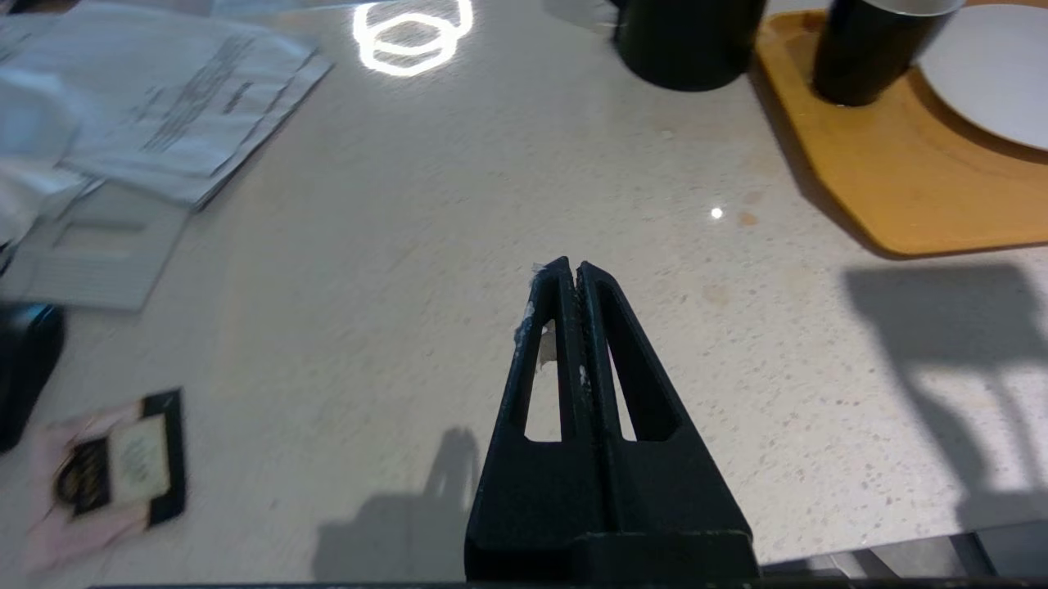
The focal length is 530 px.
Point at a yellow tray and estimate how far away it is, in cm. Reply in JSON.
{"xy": [937, 185], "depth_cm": 43.9}
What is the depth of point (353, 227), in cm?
43.4
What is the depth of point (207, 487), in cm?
33.8
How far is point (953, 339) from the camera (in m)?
0.384
